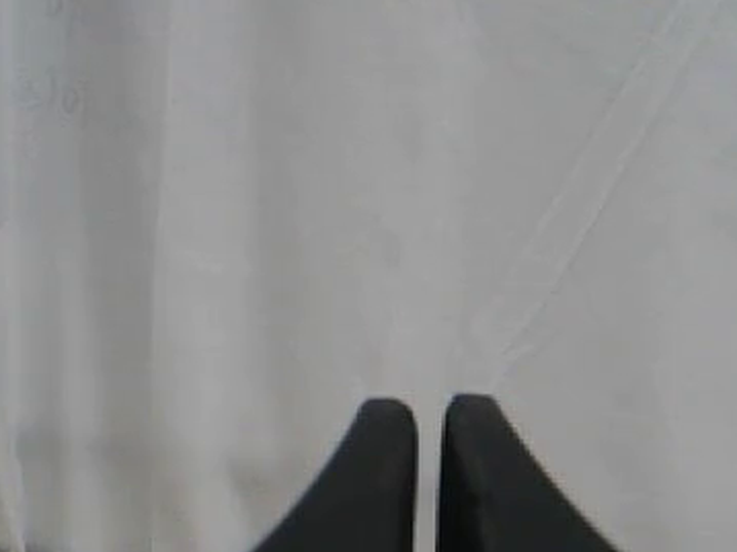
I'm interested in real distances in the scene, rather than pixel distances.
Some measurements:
| dist the spot at (x=395, y=327) to the spot at (x=434, y=48) | 7.9 inches |
| the spot at (x=540, y=505) observed depth | 3.6 inches |
| depth to the spot at (x=407, y=124) | 27.3 inches |
| the spot at (x=434, y=48) depth estimate | 26.6 inches |
| the spot at (x=545, y=292) camera depth | 27.3 inches |
| distance from camera to the spot at (x=602, y=431) | 27.8 inches |
